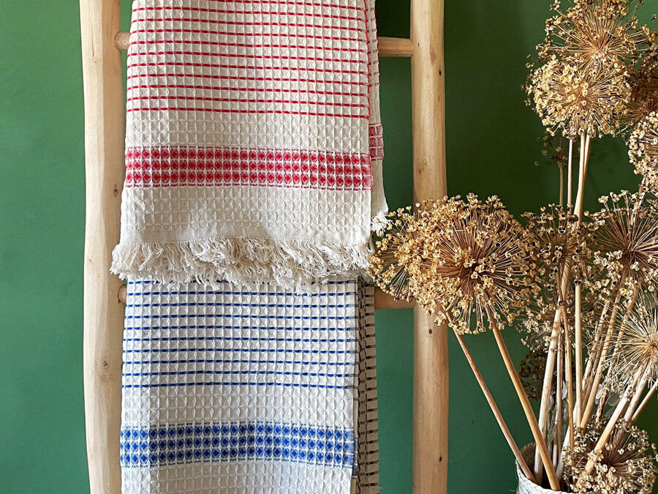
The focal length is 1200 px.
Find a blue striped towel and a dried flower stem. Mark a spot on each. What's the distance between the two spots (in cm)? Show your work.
Blue striped towel: pixel (240, 421), depth ≈ 144.4 cm
Dried flower stem: pixel (561, 298), depth ≈ 138.7 cm
Offset in the image plane ≈ 40.8 cm
Depth offset = 144.4 - 138.7 = 5.7 cm
Straight-line distance = √(offset in the image plane² + depth offset²) = √(40.8² + 5.7²) = 41.2 cm
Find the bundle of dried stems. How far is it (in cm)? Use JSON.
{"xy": [614, 255], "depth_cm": 135.9}
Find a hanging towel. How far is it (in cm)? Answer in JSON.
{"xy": [249, 124], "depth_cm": 144.1}
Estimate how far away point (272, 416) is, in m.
1.450
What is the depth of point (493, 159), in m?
1.654
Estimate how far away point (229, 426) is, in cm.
143.9
